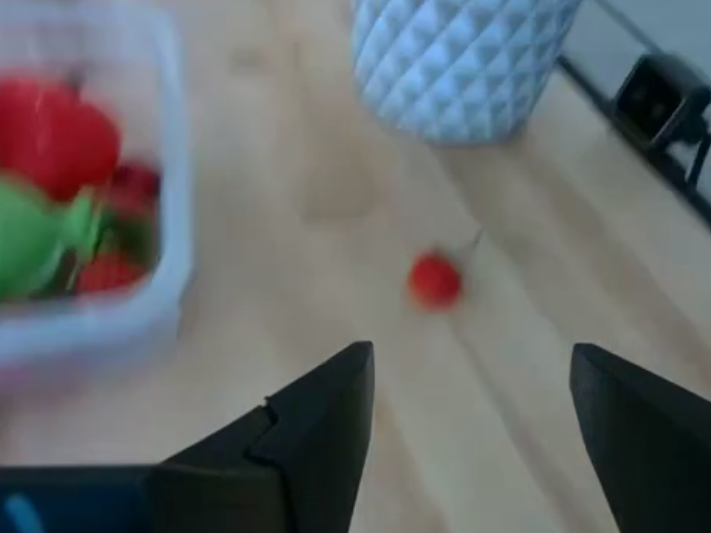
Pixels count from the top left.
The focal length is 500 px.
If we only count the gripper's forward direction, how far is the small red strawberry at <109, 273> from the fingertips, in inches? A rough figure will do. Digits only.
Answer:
3
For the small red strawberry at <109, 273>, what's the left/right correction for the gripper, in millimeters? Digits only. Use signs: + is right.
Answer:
-131
